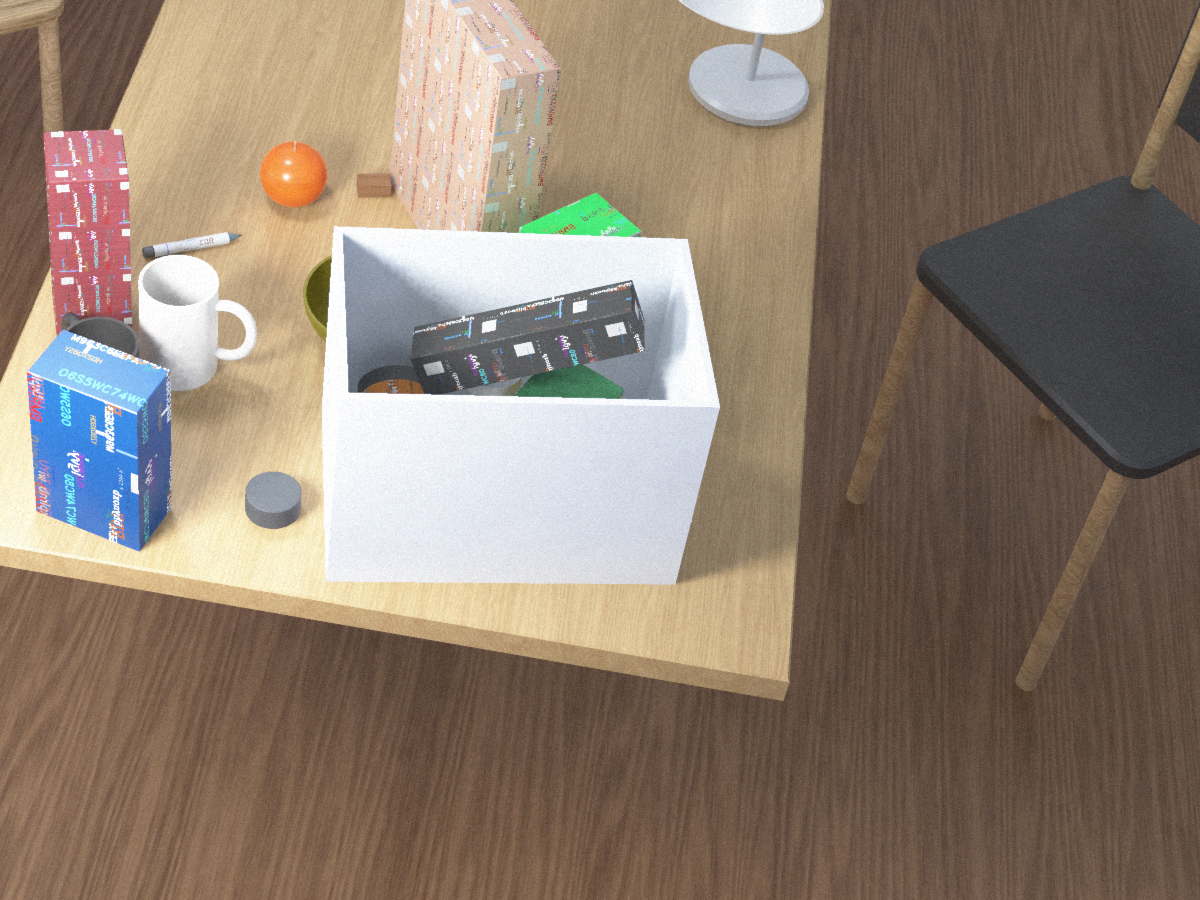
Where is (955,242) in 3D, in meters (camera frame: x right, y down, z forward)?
(0.468, -0.273, 2.925)

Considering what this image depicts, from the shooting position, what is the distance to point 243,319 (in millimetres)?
1959

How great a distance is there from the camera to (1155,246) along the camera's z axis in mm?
2977

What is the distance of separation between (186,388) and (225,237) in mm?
200

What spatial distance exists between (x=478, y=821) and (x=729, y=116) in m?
0.947

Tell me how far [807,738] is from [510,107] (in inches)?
48.56

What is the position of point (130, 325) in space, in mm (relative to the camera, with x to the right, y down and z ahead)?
(-425, -113, 2010)

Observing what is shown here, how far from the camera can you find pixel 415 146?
214.0 centimetres

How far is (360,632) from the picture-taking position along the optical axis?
9.605ft

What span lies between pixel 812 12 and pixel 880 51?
210.2 cm

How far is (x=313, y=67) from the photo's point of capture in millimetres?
2342

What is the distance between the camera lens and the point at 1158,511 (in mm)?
3287

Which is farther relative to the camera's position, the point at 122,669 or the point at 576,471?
the point at 122,669

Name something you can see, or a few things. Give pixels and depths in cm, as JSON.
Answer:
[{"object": "box", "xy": [472, 116], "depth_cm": 199.0}]

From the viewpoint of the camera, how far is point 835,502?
10.528 ft

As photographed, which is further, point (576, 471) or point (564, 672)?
point (564, 672)

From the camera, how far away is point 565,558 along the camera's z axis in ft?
6.161

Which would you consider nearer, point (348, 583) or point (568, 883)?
point (348, 583)
